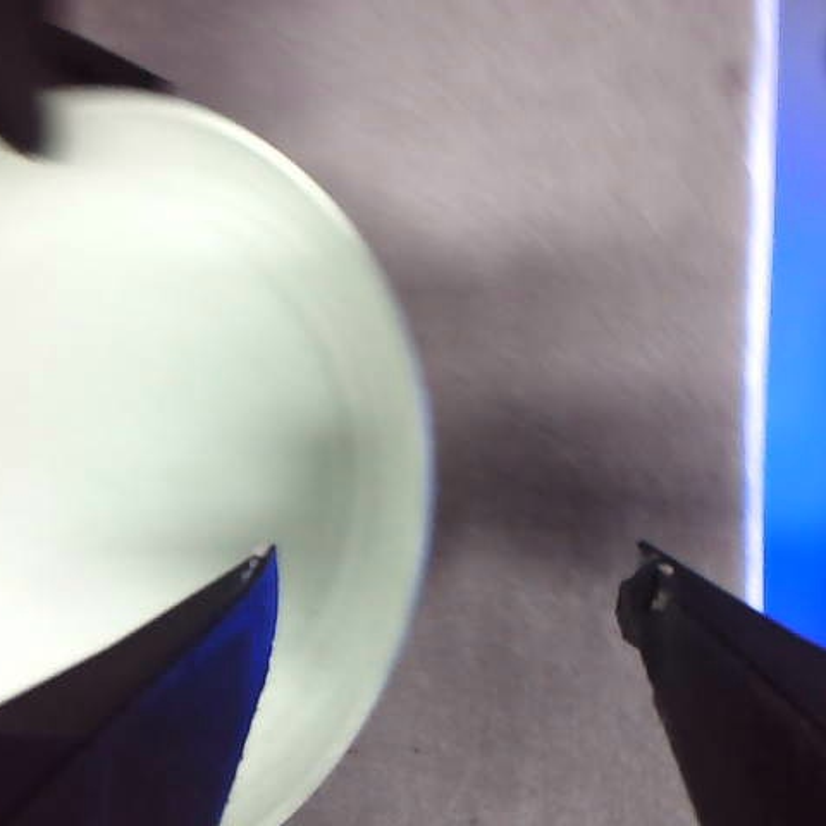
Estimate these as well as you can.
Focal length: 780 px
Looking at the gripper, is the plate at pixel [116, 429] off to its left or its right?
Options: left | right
left

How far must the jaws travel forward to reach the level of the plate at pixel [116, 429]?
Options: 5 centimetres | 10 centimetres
10 centimetres

